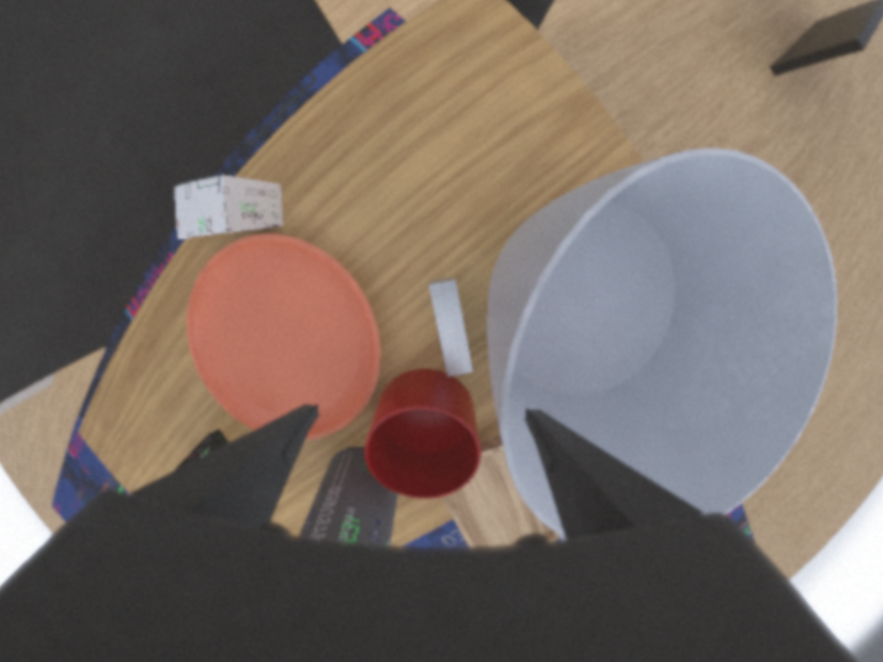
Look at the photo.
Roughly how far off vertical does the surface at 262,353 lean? Roughly 90°.
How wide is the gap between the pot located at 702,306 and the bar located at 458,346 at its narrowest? Roughly 1.7 cm.
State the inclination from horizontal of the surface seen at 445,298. Roughly 0°.
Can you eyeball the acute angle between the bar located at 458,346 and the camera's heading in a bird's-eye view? Roughly 12°.
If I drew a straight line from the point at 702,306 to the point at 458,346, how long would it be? Roughly 18.7 cm.
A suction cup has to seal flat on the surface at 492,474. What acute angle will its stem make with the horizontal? Roughly 90°.
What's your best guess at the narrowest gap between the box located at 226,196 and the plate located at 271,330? Roughly 0.5 cm.
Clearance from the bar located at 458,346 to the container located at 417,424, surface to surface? Roughly 0.5 cm.
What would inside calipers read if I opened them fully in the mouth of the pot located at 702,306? Roughly 18.0 cm.
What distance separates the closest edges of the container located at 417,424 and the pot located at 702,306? Roughly 3.1 cm.
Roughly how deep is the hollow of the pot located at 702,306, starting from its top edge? Roughly 15.1 cm.
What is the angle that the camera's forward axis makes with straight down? Roughly 17°.
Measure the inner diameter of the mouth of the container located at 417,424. Roughly 7.5 cm.
